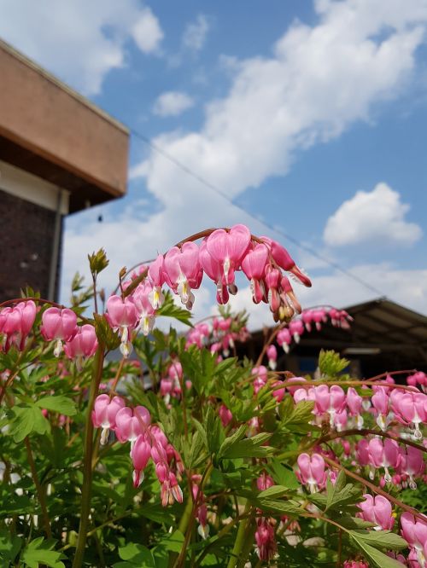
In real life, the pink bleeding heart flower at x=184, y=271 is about 0.030 m long.
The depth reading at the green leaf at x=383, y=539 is 0.340 m.
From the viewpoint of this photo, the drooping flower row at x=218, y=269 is 0.341 m away.
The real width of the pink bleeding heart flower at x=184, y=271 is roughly 0.017 m.
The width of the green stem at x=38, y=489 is 0.003 m.
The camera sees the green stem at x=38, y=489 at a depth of 0.399 m.
